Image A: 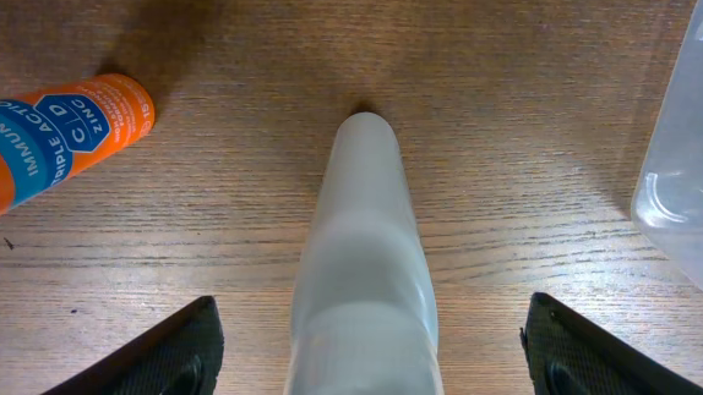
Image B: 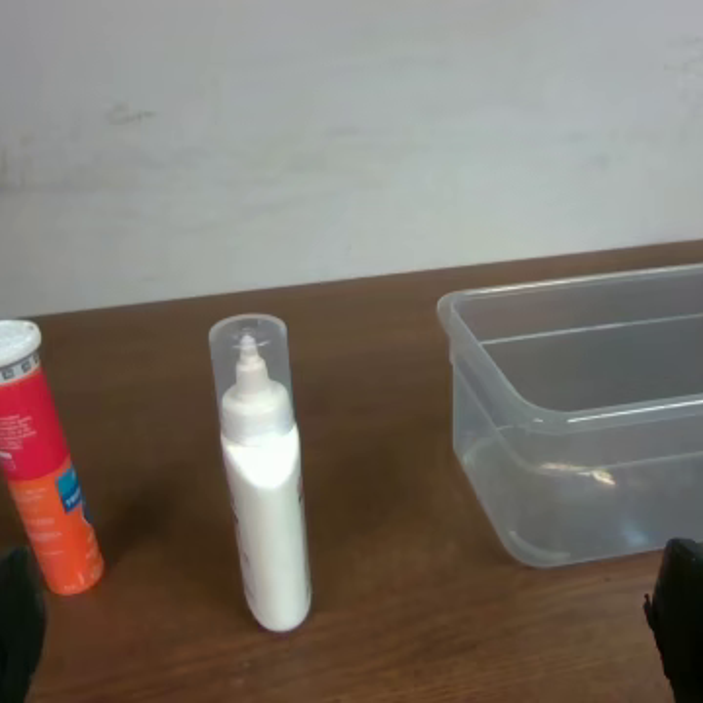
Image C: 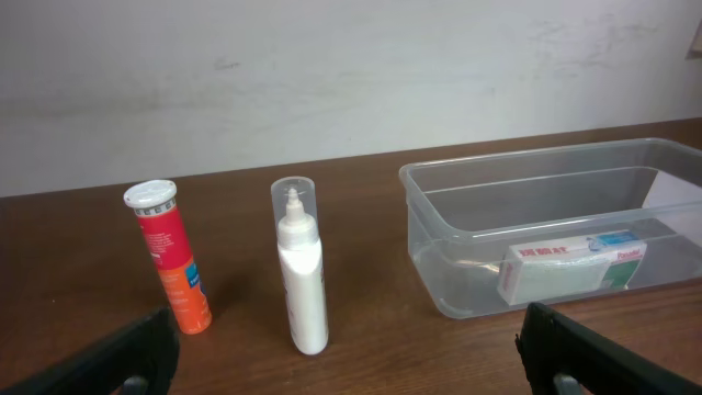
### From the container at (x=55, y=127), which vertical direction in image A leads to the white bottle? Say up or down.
down

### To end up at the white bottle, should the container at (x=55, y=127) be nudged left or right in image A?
right

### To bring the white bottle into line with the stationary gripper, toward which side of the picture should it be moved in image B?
right

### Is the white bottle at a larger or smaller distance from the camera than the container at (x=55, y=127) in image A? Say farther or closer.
closer

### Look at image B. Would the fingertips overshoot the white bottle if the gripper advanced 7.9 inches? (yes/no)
Yes.

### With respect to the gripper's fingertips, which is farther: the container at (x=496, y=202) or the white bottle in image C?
container

